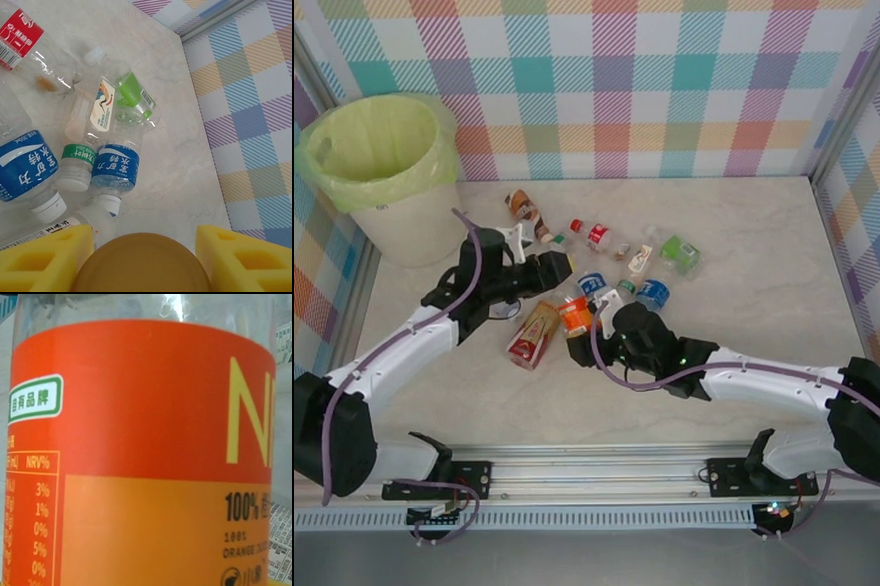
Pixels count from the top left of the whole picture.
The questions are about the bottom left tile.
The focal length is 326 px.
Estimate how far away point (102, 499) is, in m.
0.050
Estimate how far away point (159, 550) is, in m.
0.049
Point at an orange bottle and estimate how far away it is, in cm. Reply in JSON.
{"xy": [141, 476], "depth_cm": 4.9}
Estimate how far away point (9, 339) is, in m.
0.488
